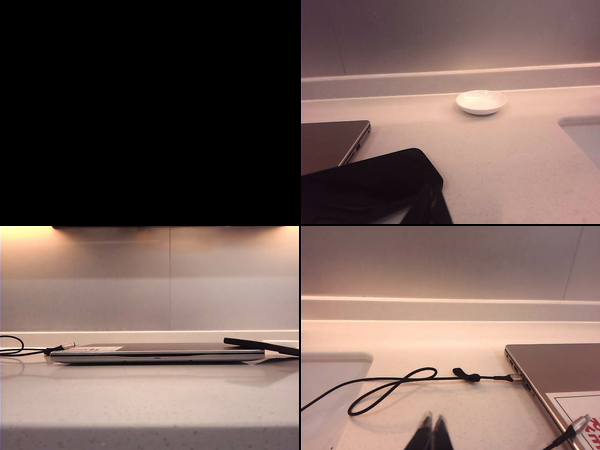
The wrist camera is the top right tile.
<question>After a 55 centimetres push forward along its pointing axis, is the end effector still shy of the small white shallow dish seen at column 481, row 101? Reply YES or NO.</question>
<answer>NO</answer>
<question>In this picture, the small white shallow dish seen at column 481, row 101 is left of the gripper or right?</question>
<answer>Right</answer>
